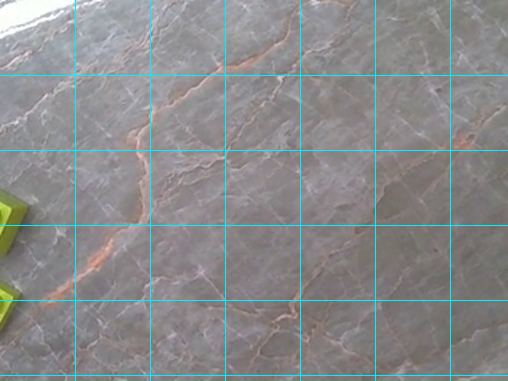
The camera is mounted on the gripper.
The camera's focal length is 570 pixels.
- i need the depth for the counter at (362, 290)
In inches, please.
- about 11.7 inches
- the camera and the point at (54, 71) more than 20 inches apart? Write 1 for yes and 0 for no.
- 0
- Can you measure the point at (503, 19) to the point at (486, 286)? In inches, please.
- about 5.3 inches
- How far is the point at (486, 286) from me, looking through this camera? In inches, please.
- about 11.5 inches
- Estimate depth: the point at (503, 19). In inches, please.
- about 11.1 inches
